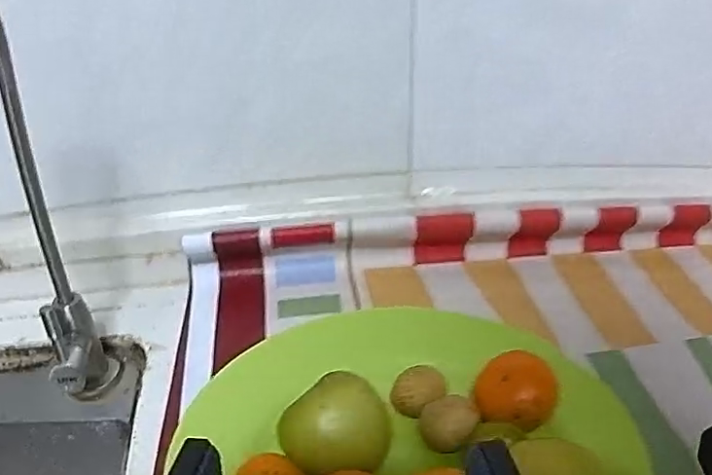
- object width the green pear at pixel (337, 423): 46 millimetres.
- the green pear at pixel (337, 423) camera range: 244 millimetres.
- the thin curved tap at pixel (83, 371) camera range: 319 millimetres.
